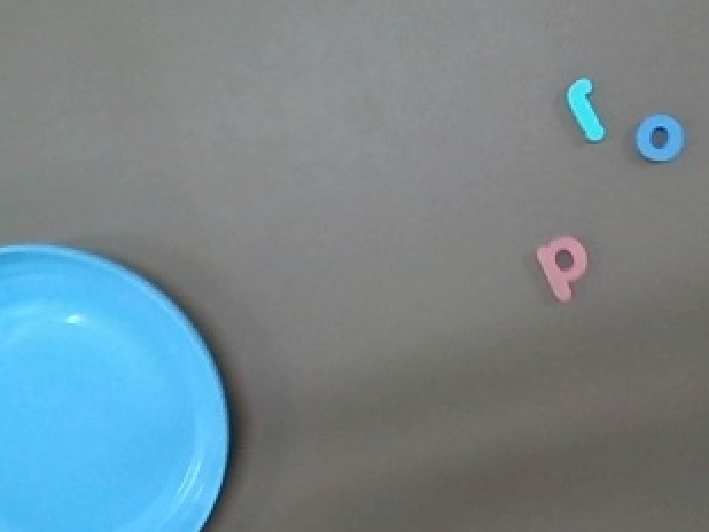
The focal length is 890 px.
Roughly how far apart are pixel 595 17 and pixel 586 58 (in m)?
0.022

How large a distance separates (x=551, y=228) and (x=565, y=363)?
0.249 feet

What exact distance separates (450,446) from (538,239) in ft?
0.411

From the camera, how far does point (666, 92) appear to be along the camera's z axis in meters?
0.477

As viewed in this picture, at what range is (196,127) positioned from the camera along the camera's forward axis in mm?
490

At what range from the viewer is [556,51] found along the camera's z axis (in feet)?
1.569

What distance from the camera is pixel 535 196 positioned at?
0.484 meters

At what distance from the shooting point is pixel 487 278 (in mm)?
488

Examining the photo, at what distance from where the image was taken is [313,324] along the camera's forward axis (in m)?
0.494

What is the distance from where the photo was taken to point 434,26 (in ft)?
1.576

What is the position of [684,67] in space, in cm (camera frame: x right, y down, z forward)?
(17.8, -10.7, 47.6)

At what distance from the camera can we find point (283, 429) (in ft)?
1.633

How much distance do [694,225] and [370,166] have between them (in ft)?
0.593

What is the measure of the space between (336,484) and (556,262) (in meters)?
0.176

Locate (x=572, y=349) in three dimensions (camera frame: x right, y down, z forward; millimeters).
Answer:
(122, 47, 488)

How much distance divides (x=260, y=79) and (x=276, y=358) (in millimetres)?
151

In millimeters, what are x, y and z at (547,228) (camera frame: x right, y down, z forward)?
(106, -21, 484)

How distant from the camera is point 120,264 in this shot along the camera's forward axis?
0.497 m
